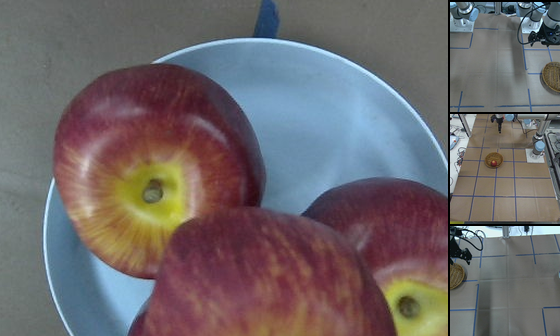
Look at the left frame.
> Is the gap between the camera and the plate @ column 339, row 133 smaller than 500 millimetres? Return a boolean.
true
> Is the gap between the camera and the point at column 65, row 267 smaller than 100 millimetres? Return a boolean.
false
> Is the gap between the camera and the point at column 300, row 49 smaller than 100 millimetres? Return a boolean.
false
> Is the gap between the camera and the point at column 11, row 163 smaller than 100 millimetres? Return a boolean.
false
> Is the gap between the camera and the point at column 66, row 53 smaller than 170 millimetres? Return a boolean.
false
